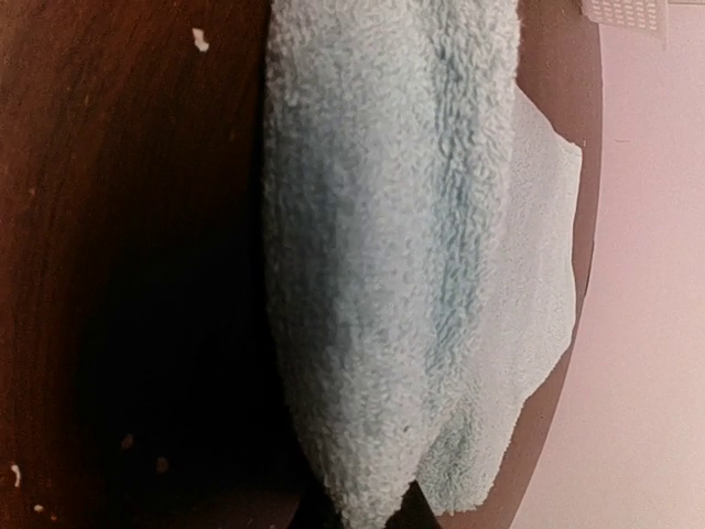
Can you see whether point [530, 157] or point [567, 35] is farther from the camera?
point [567, 35]
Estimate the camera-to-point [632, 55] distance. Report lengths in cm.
about 44.8 centimeters
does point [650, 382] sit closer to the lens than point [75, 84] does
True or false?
false
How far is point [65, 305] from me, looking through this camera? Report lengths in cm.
about 4.7 centimeters
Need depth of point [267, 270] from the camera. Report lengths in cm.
about 7.7 centimeters
